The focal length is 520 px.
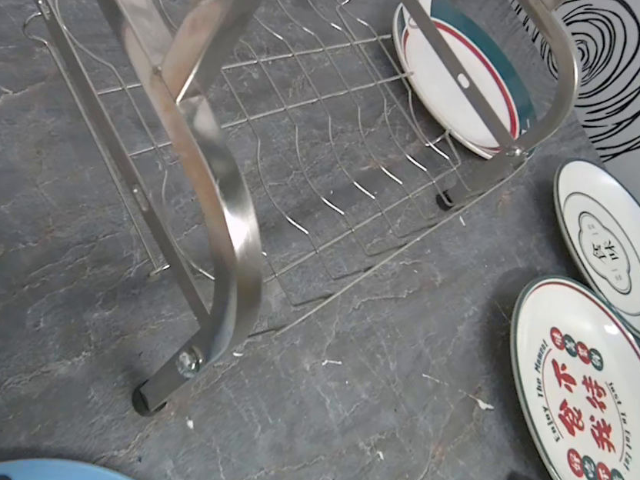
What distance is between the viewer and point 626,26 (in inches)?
28.60

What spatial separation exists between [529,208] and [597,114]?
0.310 m

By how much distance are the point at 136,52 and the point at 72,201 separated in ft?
0.499

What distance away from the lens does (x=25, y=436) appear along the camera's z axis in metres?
0.224

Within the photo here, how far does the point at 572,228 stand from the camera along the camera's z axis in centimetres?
57.3

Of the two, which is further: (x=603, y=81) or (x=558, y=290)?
(x=603, y=81)

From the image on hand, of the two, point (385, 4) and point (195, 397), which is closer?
point (195, 397)

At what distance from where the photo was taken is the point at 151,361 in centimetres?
26.9

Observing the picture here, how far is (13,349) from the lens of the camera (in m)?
0.233

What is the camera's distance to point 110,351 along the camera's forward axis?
25.9 cm

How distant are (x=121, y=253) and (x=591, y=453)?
1.272ft

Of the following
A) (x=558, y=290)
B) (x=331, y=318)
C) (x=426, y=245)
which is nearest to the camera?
(x=331, y=318)

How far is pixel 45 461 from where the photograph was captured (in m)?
0.217

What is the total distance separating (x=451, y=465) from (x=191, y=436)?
18.2 centimetres

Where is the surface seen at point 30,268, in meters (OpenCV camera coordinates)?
(-0.149, 0.014, 0.250)

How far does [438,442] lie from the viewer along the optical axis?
36.2 cm

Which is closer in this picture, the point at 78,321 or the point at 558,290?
the point at 78,321

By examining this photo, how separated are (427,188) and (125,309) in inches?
11.36

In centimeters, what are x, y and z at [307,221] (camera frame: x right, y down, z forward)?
(-1.2, -1.3, 37.1)

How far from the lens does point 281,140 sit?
1.272ft

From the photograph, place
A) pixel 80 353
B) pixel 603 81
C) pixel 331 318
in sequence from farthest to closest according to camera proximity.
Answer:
pixel 603 81 > pixel 331 318 > pixel 80 353

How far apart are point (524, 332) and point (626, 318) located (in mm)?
183

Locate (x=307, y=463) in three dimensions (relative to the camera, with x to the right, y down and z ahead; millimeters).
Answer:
(-10, 116, 300)
